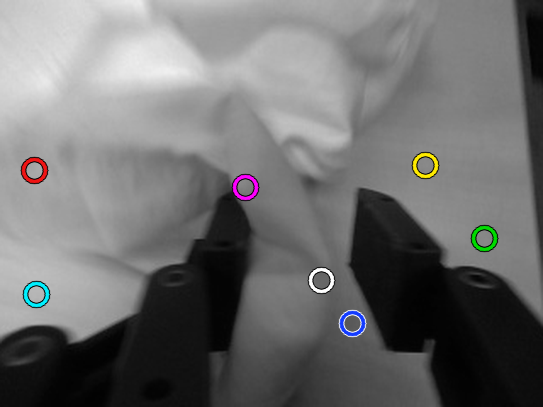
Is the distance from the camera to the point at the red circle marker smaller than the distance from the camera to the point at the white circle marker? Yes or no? No.
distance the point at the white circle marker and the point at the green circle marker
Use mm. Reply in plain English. roughly 103 mm
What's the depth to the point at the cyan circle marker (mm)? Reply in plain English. It's roughly 131 mm from the lens.
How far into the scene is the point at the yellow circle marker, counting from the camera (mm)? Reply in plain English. 170 mm from the camera.
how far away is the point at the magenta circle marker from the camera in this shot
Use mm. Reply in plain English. 97 mm, roughly.
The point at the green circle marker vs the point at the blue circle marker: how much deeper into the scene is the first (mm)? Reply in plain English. The point at the green circle marker is farther by 21 mm.
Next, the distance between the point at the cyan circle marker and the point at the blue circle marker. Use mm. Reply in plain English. 115 mm or so.
